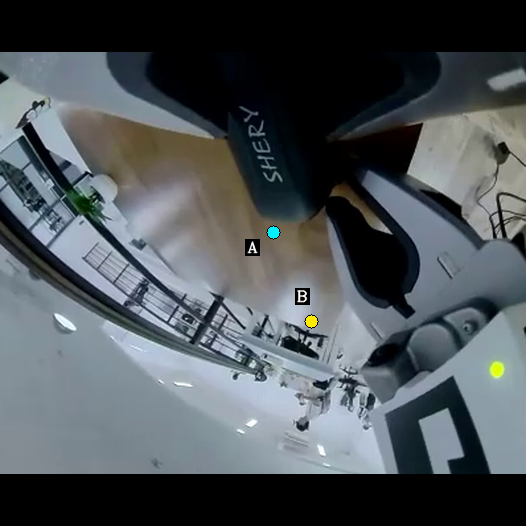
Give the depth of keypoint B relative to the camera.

19.3 inches

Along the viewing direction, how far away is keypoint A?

10.0 inches

